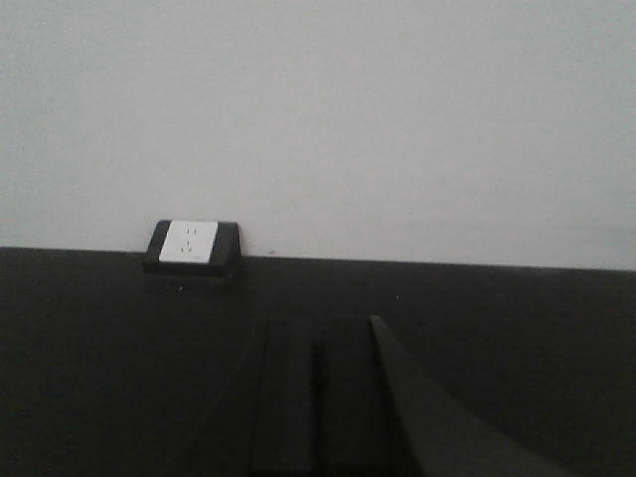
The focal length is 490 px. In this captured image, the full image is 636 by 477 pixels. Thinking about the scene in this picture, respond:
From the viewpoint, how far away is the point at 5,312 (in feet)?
2.332

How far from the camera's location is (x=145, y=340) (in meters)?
0.643

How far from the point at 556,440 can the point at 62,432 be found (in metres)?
0.491

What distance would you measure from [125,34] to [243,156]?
0.839 ft

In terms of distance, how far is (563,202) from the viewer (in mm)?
781

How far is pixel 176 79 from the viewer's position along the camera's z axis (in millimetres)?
776

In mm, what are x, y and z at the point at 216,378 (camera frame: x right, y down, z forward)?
(-118, 181, 573)

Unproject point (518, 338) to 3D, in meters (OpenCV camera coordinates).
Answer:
(0.259, 0.150, 0.638)

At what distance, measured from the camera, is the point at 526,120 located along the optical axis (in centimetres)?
74.3

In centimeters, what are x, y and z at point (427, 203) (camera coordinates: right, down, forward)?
(18.1, -3.2, 80.6)

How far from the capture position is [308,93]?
0.763 meters

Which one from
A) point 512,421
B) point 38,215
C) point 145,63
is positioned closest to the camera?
point 512,421

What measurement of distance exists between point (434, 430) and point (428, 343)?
581 millimetres

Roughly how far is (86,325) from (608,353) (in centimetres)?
67.9

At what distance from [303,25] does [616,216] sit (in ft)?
1.870

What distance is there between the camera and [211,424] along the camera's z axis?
8.4 centimetres

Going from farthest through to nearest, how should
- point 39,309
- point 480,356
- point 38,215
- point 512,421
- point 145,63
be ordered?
point 38,215 > point 145,63 > point 39,309 > point 480,356 > point 512,421

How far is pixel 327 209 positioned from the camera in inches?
32.64

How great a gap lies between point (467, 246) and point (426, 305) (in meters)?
0.167

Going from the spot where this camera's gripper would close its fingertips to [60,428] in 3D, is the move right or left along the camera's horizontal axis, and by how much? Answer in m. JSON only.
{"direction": "left", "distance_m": 0.262}

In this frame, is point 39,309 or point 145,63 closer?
point 39,309

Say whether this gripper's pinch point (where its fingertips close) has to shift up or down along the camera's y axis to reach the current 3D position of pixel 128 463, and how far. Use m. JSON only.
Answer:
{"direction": "down", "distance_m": 0.195}

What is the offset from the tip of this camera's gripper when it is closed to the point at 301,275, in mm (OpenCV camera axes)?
(-26, 57, 682)

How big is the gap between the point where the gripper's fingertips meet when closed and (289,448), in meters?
0.043

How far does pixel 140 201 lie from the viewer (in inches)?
33.83

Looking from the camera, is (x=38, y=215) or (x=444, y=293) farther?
(x=38, y=215)
